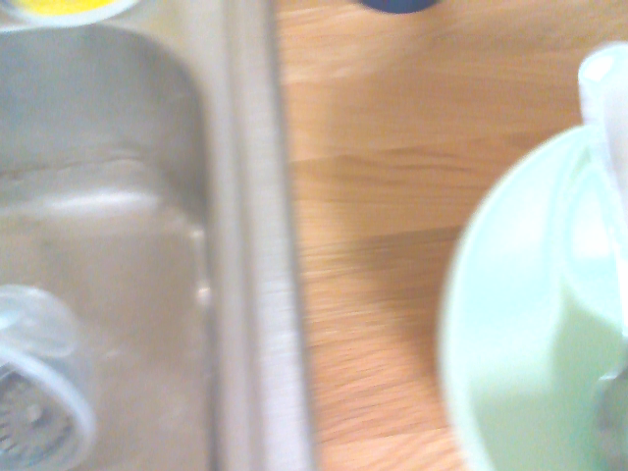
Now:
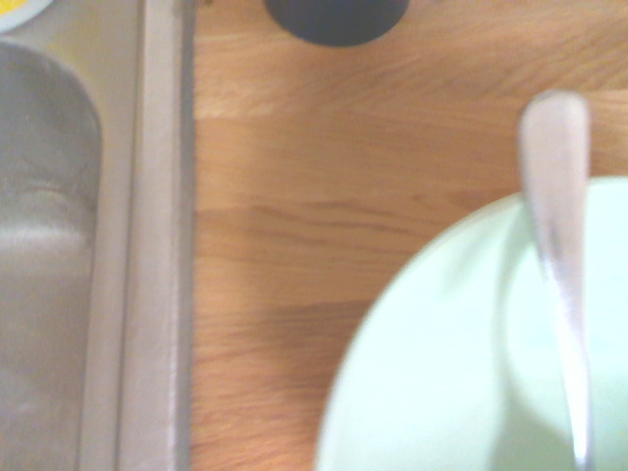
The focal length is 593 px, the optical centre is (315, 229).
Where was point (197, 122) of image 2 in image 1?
[284, 87]
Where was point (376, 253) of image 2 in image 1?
[446, 190]
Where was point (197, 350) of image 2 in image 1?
[302, 275]
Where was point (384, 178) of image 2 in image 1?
[448, 126]
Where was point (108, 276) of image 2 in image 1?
[227, 216]
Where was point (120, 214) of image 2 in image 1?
[230, 166]
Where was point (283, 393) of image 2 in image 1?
[376, 305]
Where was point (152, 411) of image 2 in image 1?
[275, 320]
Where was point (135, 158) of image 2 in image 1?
[238, 119]
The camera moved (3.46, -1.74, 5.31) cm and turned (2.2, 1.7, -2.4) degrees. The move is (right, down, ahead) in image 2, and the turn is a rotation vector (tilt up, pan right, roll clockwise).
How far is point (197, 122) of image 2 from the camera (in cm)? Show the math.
Same point in image 1: (284, 87)
Lens distortion: small
With the camera's turn undone = (284, 87) rotated by (-2.2, -1.7, 2.4) degrees = (272, 109)
Parallax in x = 272 - 197 = 75 px
Pixels from centre = 272 - 315 = -43 px
Depth = (focal length · move right - pixels from centre · move ahead) / parallax = (593 · 3.46 - (-43) · 5.31) / 75 = (2051.78 - (-228.33)) / 75 = 2280.11 / 75 = 30.4 cm
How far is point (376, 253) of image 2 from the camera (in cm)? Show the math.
Same point in image 1: (446, 190)
Lens distortion: small
With the camera's turn undone = (446, 190) rotated by (-2.2, -1.7, 2.4) degrees = (428, 218)
Parallax in x = 428 - 376 = 52 px
Pixels from centre = 428 - 315 = 113 px
Depth = (focal length · move right - pixels from centre · move ahead) / parallax = (593 · 3.46 - 113 · 5.31) / 52 = (2051.78 - 600.03) / 52 = 1451.75 / 52 = 27.9 cm
